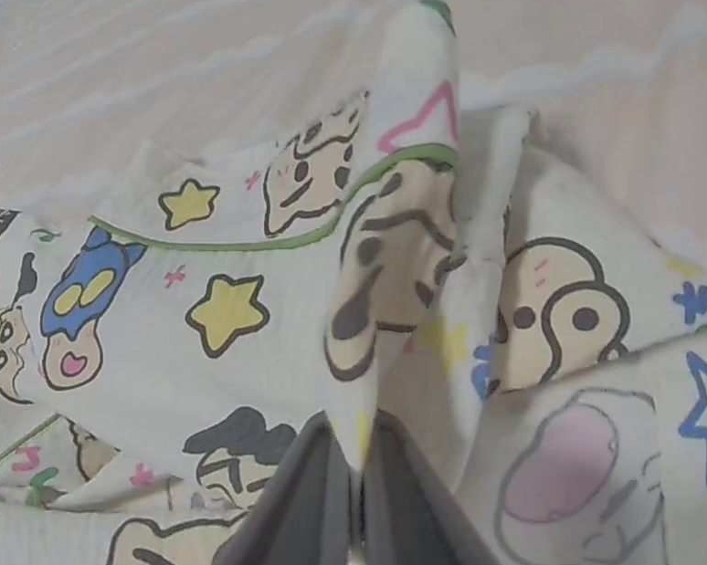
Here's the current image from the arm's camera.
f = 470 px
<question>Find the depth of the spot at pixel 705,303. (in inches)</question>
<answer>Looks like 3.5 inches.</answer>
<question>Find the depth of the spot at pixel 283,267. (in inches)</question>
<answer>Looks like 4.7 inches.</answer>
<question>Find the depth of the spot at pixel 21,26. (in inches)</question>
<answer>Looks like 22.7 inches.</answer>
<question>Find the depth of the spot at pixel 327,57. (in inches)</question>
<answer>Looks like 7.7 inches.</answer>
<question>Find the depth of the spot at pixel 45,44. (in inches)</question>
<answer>Looks like 17.4 inches.</answer>
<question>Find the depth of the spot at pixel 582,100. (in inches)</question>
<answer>Looks like 5.3 inches.</answer>
